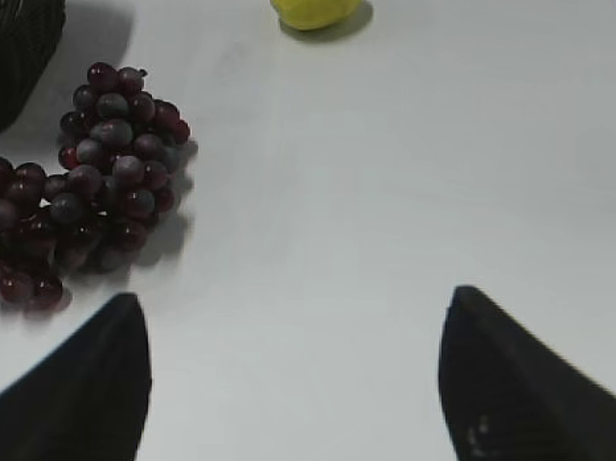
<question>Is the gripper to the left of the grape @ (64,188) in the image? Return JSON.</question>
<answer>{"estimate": false}</answer>
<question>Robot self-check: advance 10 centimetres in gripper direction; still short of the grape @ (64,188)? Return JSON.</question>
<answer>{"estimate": true}</answer>
